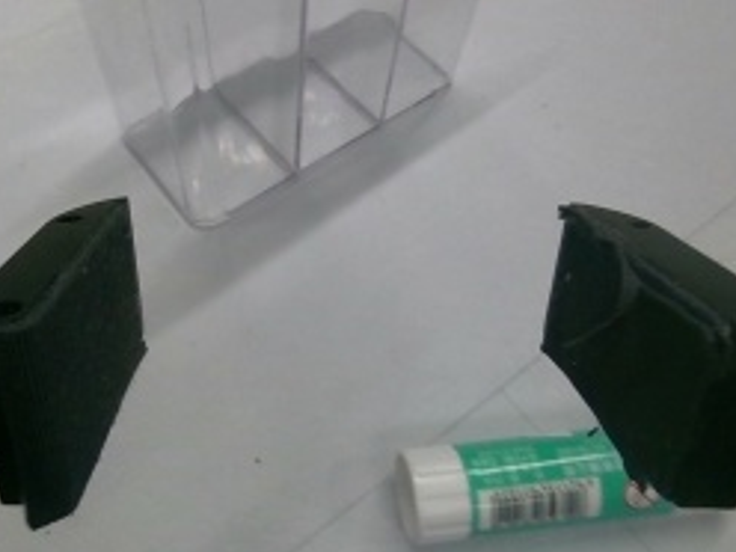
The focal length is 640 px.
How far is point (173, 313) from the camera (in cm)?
21.2
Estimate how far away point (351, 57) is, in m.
0.208
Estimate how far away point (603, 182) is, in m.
0.244
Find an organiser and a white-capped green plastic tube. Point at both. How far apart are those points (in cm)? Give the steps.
Organiser: at (274, 46), depth ≈ 18.1 cm
White-capped green plastic tube: at (532, 482), depth ≈ 16.5 cm
Difference across the image ≈ 13.6 cm
Depth difference = 18.1 − 16.5 = 1.6 cm
Total distance = √(difference across the image² + depth difference²) = √(13.6² + 1.6²) = 13.7 cm
